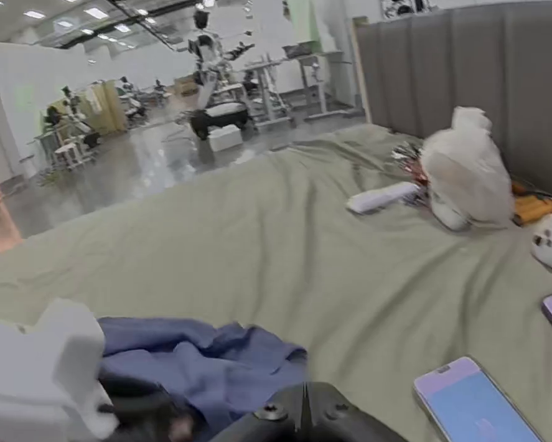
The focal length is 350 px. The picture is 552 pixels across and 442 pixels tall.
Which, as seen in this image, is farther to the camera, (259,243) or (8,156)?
(8,156)

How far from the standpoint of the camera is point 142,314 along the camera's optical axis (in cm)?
51.8

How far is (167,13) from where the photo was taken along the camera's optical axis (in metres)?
6.27

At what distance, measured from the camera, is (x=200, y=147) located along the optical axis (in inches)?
156.09

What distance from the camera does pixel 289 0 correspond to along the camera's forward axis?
3.93 m

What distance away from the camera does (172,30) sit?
21.041ft

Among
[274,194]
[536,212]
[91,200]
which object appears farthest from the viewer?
[91,200]

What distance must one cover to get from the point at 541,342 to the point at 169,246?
0.66 meters

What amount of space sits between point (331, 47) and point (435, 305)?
146.38 inches

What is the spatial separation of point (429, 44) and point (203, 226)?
672 millimetres

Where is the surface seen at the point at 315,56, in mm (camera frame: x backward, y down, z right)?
(-3582, -1796, 395)

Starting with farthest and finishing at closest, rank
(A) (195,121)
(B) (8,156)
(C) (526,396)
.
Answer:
1. (B) (8,156)
2. (A) (195,121)
3. (C) (526,396)

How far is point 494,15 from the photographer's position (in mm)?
508

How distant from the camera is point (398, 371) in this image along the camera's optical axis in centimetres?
32.3

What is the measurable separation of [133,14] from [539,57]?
7921 millimetres

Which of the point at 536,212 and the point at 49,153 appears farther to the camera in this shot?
the point at 49,153

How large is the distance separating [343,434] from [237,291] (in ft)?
1.49

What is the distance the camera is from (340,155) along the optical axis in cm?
93.3

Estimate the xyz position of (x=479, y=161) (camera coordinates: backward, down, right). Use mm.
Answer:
(-462, -91, 299)

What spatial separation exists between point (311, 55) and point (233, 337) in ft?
12.35

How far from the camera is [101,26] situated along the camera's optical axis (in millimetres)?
6269

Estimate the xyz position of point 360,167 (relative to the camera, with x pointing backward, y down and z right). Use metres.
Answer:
(-0.823, -0.128, 0.201)
